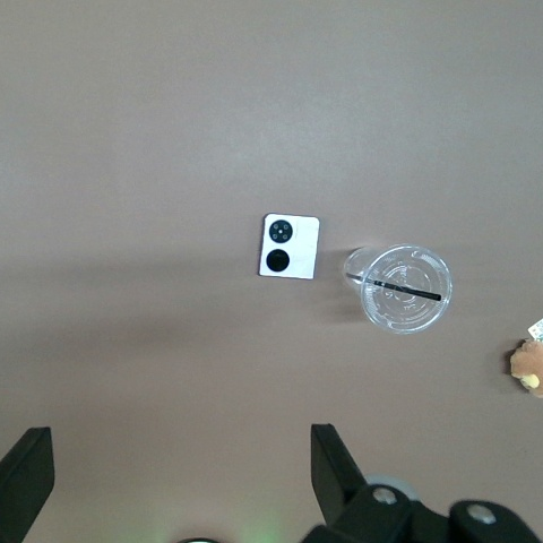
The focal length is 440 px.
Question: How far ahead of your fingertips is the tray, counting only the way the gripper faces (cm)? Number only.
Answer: No tray visible.

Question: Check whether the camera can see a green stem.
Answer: No.

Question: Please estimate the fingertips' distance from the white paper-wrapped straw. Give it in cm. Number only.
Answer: White paper-wrapped straw not visible.

